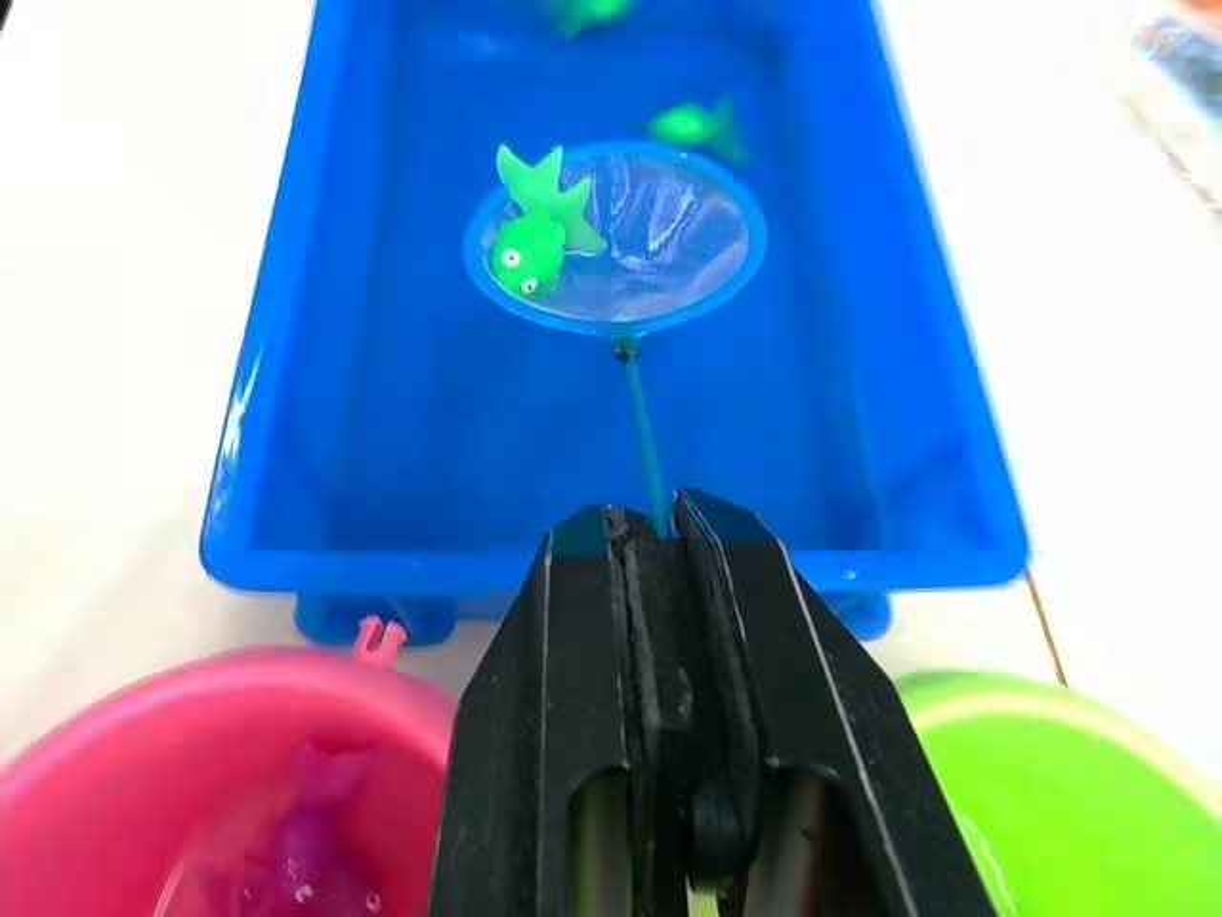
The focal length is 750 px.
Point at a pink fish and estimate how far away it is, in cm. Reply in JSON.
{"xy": [316, 877], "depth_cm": 17.3}
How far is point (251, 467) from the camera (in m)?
0.172
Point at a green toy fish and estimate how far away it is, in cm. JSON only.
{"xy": [531, 239], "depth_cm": 19.4}
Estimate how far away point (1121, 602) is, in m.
0.261
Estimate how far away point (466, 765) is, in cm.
5.7
